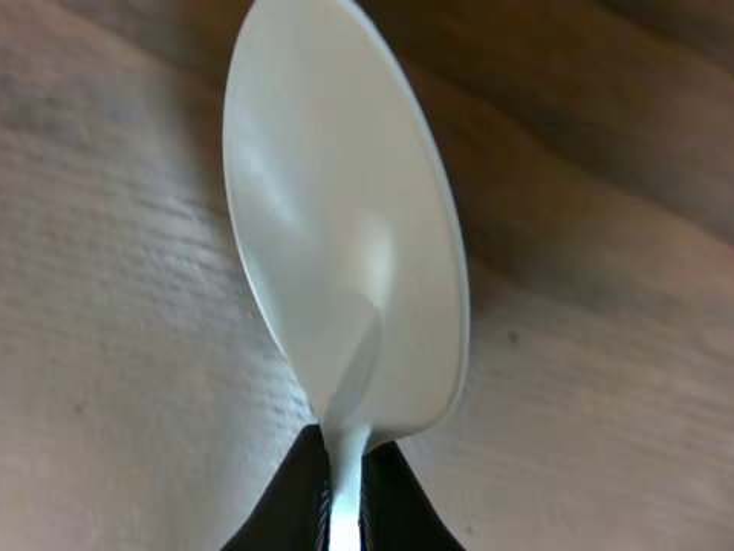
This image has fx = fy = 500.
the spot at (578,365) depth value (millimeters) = 88
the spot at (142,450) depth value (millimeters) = 107
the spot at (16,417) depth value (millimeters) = 102
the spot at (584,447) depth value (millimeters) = 102
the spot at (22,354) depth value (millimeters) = 90
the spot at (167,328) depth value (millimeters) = 85
